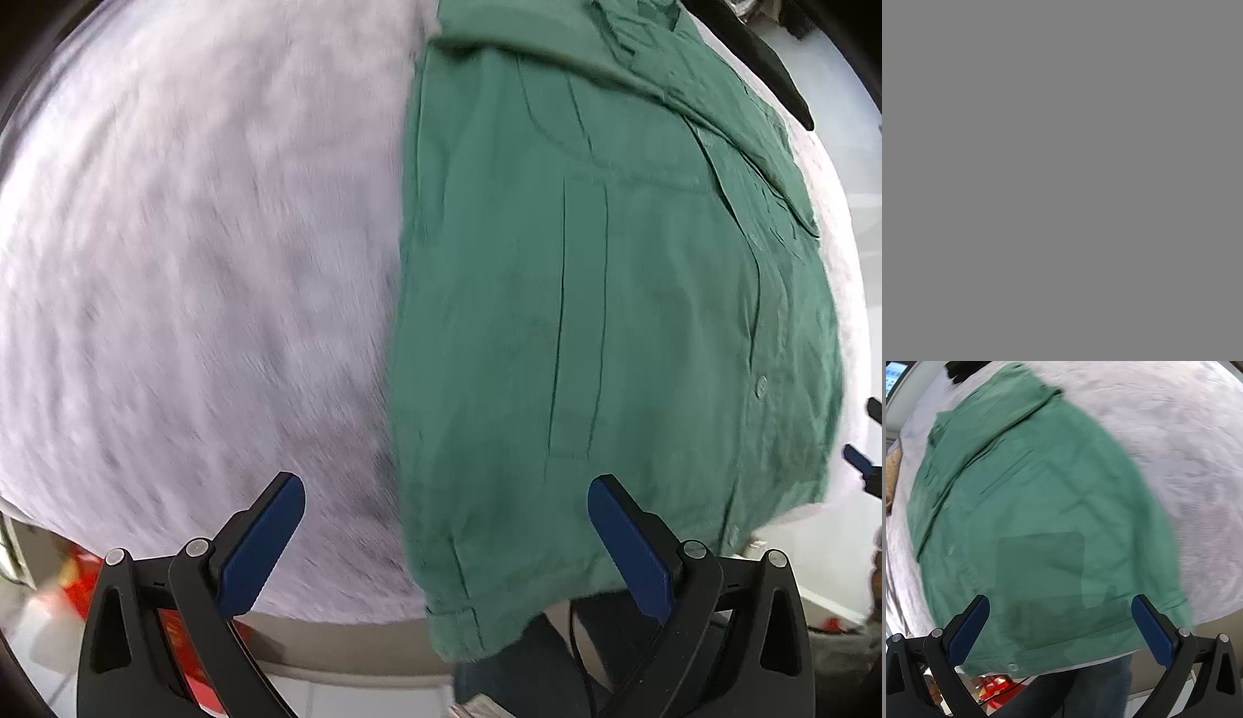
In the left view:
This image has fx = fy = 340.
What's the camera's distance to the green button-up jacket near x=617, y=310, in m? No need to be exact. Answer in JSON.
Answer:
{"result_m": 0.14}
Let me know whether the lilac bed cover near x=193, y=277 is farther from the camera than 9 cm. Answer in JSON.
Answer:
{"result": true}
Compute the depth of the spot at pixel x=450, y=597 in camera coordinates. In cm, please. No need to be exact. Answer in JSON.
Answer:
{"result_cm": 15}
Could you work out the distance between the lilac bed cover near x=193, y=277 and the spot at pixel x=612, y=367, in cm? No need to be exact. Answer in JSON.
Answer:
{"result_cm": 21}
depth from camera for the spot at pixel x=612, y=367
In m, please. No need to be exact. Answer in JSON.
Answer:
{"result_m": 0.15}
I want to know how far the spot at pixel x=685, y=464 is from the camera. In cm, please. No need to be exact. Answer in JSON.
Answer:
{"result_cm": 15}
